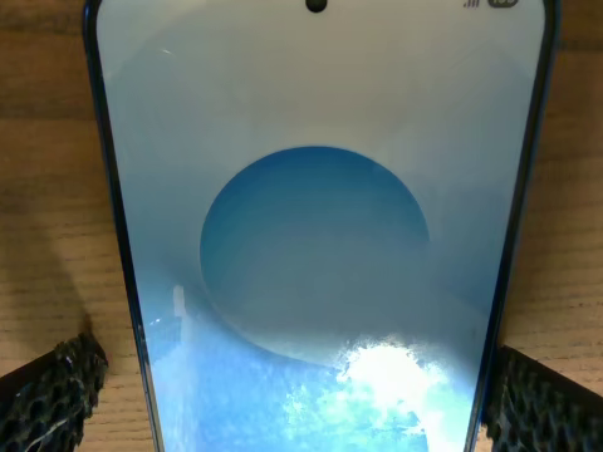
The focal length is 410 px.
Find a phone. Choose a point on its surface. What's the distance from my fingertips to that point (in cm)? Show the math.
Where the fingertips would meet: pixel (285, 371), depth: about 9.5 cm
Phone: pixel (318, 123), depth: about 6.9 cm
Ahead = object depth - fingertip depth = 6.9 - 9.5 = -2.6 cm
Right of the fingertips: about 0.6 cm
Down from the fingertips: about -5.1 cm
Straight-line distance = sqrt(ahead^2 + right^2 + down^2) = sqrt((-2.6)^2 + 0.6^2 + (-5.1)^2) = 5.8 cm
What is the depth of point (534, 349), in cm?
9.4
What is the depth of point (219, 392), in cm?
9.0
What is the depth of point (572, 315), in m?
0.090
